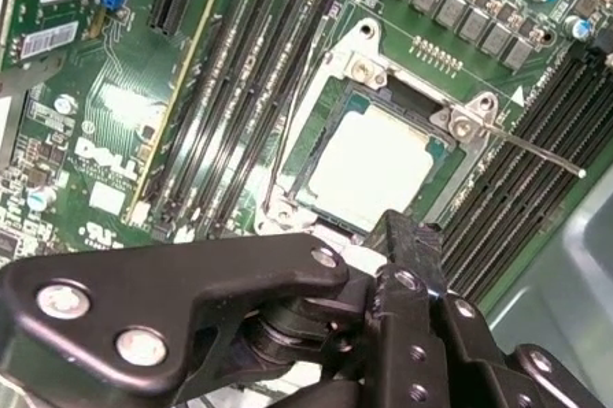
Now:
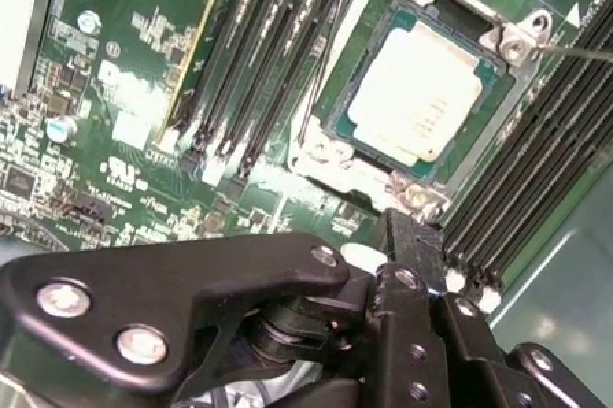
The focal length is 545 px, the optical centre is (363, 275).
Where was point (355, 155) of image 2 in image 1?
[317, 221]
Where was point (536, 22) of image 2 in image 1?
[484, 102]
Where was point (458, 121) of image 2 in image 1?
[413, 190]
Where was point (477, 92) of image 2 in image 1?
[430, 165]
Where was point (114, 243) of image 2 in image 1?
hidden
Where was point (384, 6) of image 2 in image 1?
[340, 89]
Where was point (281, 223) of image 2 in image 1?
hidden
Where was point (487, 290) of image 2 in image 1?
hidden
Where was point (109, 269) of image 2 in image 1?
on the gripper
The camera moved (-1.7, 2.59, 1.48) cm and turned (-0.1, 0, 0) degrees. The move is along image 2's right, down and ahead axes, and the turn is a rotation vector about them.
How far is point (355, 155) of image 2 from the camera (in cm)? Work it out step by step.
In image 1: (317, 221)
Lens distortion: small
With the camera's turn undone = (317, 221) rotated by (0.1, 0, 0) degrees = (317, 220)
Parallax in y = 220 − 155 = 65 px
Pixels from centre = 220 − 275 = -55 px
Depth = (focal length × move down − pixels from centre × move ahead) / parallax = (545 × 2.59 − (-55) × 1.48) / 65 = (1411.55 − (-81.4)) / 65 = 1492.95 / 65 = 23.0 cm
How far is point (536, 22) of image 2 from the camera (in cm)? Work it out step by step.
In image 1: (484, 102)
Lens distortion: small
With the camera's turn undone = (484, 102) rotated by (0.1, 0, 0) degrees = (484, 101)
Parallax in y = 101 − 22 = 79 px
Pixels from centre = 101 − 275 = -174 px
Depth = (focal length × move down − pixels from centre × move ahead) / parallax = (545 × 2.59 − (-174) × 1.48) / 79 = (1411.55 − (-257.52)) / 79 = 1669.07 / 79 = 21.1 cm
